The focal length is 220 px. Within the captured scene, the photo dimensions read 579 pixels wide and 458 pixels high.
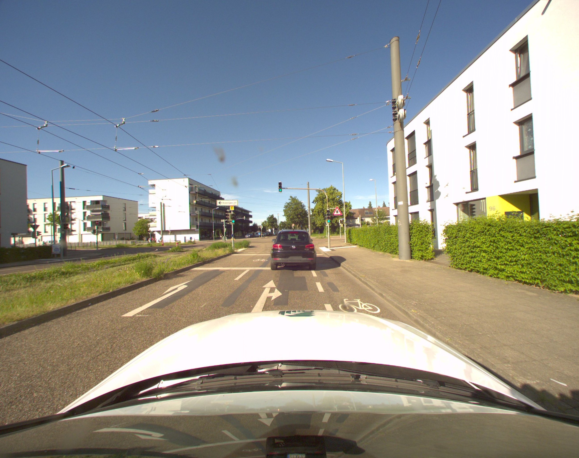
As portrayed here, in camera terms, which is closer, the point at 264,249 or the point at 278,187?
the point at 278,187

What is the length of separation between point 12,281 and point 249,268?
26.5ft

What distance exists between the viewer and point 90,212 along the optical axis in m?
58.4

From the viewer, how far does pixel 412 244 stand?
965 centimetres

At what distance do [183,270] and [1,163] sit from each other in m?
25.5

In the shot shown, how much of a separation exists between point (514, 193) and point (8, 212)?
37054 millimetres

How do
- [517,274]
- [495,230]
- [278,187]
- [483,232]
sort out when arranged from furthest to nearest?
[278,187], [483,232], [495,230], [517,274]

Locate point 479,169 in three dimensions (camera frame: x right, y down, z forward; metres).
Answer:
(8.67, -2.68, 10.09)

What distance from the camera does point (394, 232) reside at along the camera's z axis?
1091 cm

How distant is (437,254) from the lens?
1001 centimetres

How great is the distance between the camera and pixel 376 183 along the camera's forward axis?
30351mm

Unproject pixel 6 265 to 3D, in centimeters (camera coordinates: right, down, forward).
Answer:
(-2055, 266, 1551)

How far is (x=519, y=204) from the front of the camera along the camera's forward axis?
928 centimetres

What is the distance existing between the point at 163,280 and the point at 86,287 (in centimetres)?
187

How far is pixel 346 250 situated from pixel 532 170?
32.1 feet

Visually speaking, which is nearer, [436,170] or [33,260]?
[436,170]

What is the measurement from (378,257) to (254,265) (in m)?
6.17

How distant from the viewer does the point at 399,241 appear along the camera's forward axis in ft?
32.1

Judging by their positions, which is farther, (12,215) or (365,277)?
(12,215)

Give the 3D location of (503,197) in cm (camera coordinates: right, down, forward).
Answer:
(902, -127, 929)

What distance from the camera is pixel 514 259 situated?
17.3 ft

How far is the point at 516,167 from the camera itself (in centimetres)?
848

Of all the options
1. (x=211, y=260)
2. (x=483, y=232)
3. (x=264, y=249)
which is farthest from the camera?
(x=264, y=249)
